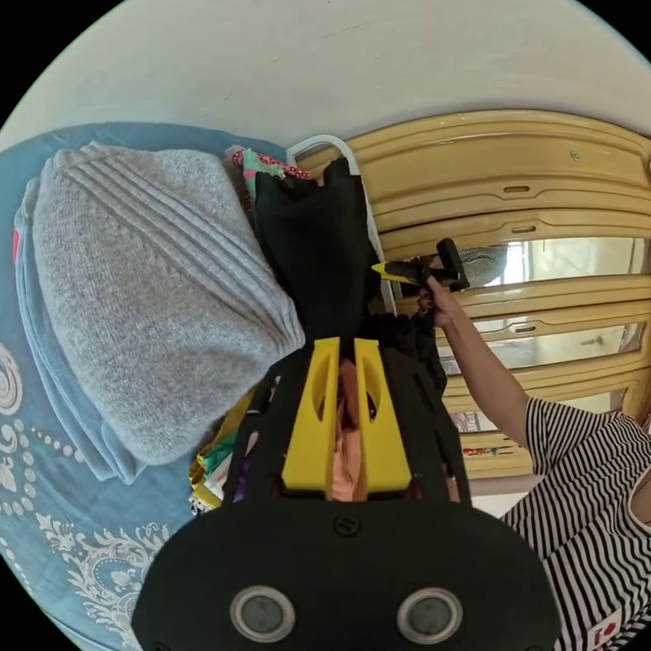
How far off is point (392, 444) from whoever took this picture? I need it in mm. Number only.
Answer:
68
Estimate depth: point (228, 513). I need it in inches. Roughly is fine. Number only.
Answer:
2
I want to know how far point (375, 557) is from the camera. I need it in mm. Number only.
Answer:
34
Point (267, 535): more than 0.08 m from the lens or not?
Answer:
nope
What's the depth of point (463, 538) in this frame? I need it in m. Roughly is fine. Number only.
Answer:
0.03
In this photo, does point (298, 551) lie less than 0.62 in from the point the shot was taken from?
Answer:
nope
